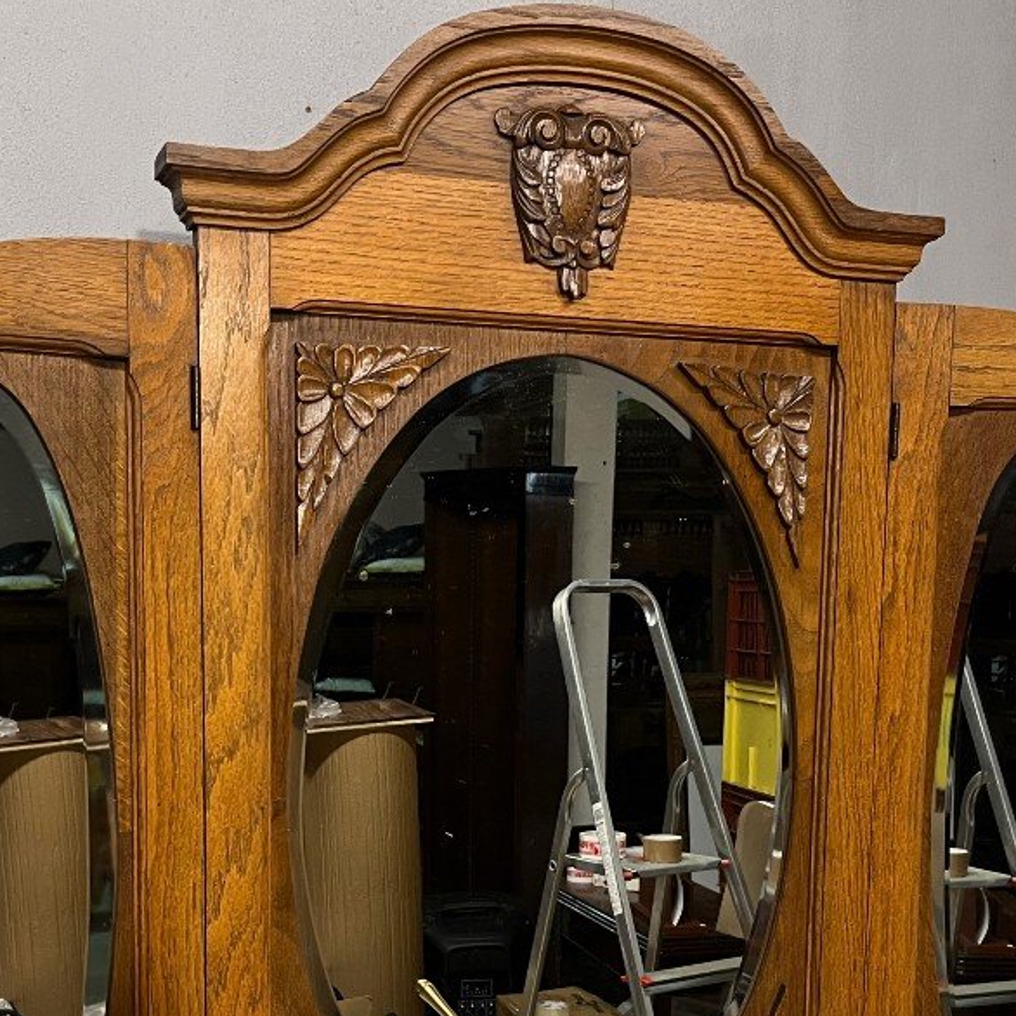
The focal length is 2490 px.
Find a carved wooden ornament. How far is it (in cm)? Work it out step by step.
Position in the image: (767, 429)
Edges: (737, 366), (798, 552)
Apparent span = √((798 - 737)² + (552 - 366)²) = 196 px
Physical span ≈ 13.7 cm
Distance from the camera = focal length · physical span / apparent span = 2490 · 13.7 / 196 = 174.0 cm
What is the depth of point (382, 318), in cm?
164.7
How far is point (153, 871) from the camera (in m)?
1.639
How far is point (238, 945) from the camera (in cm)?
165.8
